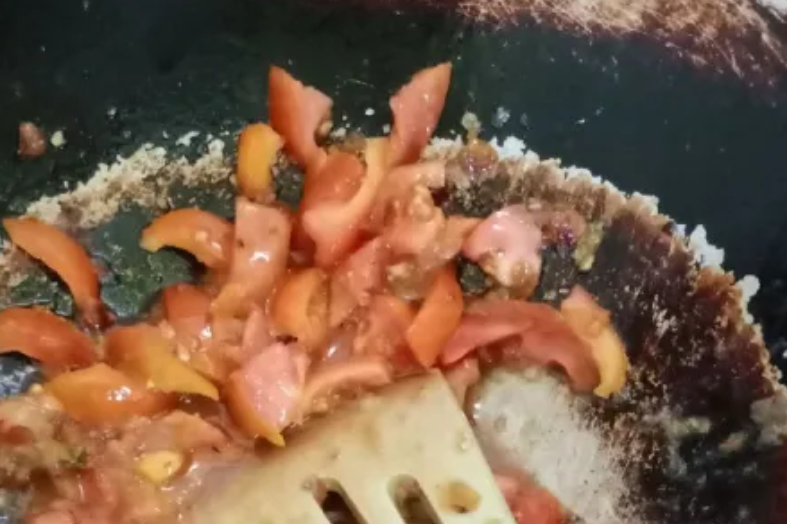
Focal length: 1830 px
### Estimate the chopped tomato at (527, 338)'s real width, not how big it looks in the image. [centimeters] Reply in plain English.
Approximately 1.7 centimetres.

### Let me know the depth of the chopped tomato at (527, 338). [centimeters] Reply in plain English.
About 54.8 centimetres.

